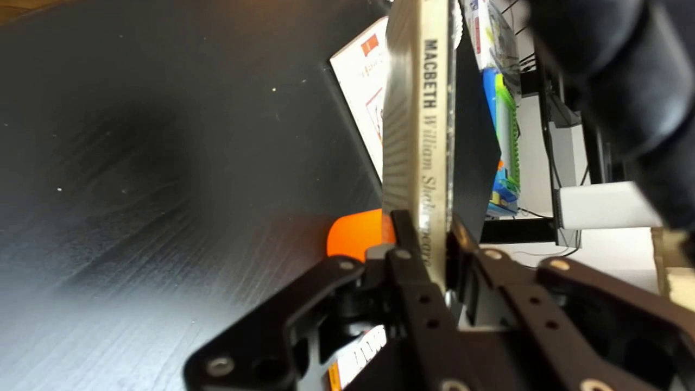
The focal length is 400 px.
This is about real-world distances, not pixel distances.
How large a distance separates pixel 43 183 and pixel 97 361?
9.1 centimetres

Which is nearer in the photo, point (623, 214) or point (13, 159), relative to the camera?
point (13, 159)

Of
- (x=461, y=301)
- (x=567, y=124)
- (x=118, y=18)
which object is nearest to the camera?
(x=461, y=301)

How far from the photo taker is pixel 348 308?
0.118 metres

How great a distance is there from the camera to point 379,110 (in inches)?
17.30

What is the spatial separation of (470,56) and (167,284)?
0.705 meters

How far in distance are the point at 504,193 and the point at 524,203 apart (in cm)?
21.8

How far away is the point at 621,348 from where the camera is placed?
0.334ft

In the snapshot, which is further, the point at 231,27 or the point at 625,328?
the point at 231,27

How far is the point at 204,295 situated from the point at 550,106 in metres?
1.087

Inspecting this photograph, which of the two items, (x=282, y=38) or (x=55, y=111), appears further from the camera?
(x=282, y=38)

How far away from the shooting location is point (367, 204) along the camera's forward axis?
16.46 inches

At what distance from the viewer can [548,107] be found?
1075 millimetres

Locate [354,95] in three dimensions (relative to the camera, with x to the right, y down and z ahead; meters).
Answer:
(0.003, -0.103, 0.404)

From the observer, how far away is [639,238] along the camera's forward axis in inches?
41.52

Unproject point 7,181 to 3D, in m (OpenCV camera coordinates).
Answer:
(-0.152, -0.007, 0.176)

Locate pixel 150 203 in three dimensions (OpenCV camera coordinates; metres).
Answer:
(-0.115, 0.004, 0.228)

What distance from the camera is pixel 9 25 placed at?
0.598 ft

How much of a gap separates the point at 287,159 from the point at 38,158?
168 mm

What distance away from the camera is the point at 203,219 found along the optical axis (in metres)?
0.257

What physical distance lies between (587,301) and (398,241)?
2.31 inches

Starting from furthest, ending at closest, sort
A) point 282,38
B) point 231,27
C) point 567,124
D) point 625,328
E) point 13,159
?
1. point 567,124
2. point 282,38
3. point 231,27
4. point 13,159
5. point 625,328

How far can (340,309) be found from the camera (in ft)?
0.379
